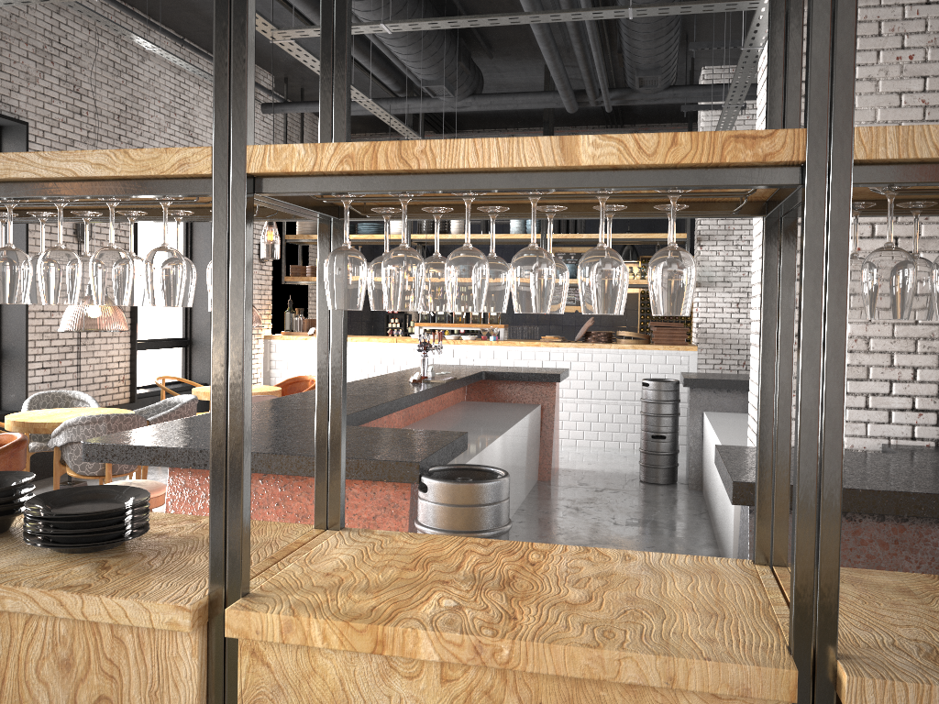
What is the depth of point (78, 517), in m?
2.15
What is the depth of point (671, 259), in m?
1.66
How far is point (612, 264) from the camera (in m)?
1.97
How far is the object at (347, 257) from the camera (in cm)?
186.9
